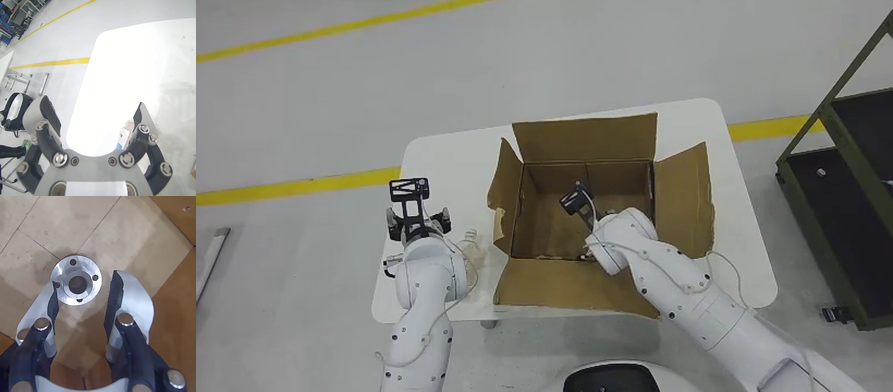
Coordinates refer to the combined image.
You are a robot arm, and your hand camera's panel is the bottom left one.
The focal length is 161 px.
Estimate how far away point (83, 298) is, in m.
0.174
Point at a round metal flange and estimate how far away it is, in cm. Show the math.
Pixel: (77, 284)
Opposite edges: (67, 256), (86, 303)
Size in the image = sqrt((86 - 67)**2 + (303 - 256)**2) = 51 px
Physical size ~ 5.5 cm
Depth = focal length * physical size / size in the image = 161 * 5.5 / 51 = 17.4 cm
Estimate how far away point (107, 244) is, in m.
0.175
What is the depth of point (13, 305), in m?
0.176
